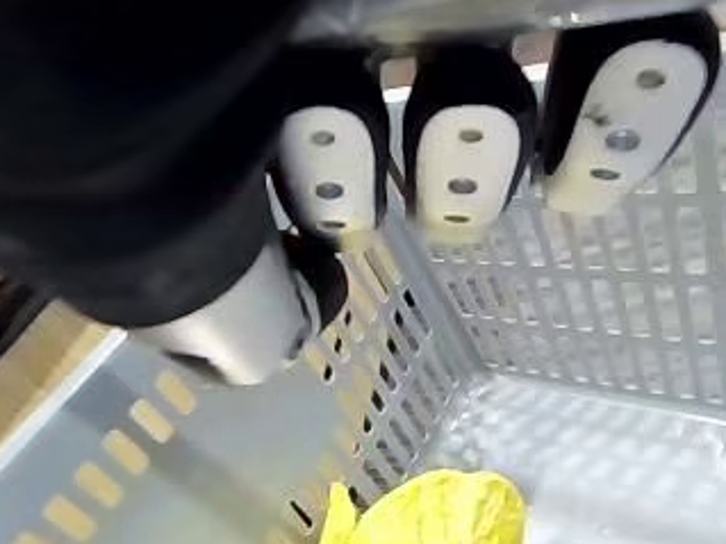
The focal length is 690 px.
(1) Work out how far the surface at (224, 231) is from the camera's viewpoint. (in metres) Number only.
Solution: 0.076
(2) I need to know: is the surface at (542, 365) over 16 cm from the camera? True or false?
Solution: true
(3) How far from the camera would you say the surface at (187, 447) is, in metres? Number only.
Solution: 0.246
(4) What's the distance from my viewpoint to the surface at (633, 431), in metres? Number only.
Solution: 0.342
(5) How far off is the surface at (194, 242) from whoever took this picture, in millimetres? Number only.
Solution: 74
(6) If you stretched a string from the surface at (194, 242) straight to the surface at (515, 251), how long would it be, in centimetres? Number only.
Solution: 26.8
